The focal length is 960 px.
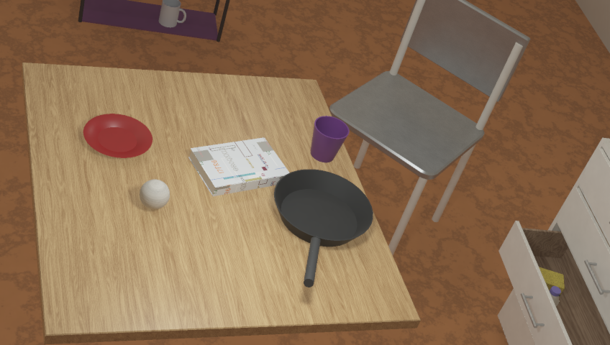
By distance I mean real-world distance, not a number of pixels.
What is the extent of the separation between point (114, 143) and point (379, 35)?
2.57 m

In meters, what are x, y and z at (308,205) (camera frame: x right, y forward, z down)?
(0.009, 2.274, 0.078)

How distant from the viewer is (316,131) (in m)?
2.37

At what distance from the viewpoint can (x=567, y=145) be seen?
4323mm

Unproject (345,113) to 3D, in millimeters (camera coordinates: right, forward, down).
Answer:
(138, 3242, -198)

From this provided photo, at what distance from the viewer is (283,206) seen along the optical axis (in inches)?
88.43

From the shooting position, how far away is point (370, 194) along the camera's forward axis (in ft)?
12.11

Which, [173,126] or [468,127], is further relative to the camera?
[468,127]

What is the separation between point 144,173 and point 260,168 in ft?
0.91

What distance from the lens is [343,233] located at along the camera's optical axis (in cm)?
222.9

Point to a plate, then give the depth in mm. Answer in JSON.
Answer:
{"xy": [117, 136], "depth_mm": 2281}

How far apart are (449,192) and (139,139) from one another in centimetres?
159.5

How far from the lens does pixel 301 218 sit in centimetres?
223.0

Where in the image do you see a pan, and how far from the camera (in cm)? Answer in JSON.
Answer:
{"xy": [321, 211], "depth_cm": 226.8}

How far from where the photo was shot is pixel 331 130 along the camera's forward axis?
7.992ft

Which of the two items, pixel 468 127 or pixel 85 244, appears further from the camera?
pixel 468 127

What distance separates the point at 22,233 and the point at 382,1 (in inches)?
97.37

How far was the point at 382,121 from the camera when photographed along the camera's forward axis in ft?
10.72

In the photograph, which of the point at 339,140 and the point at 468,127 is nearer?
the point at 339,140
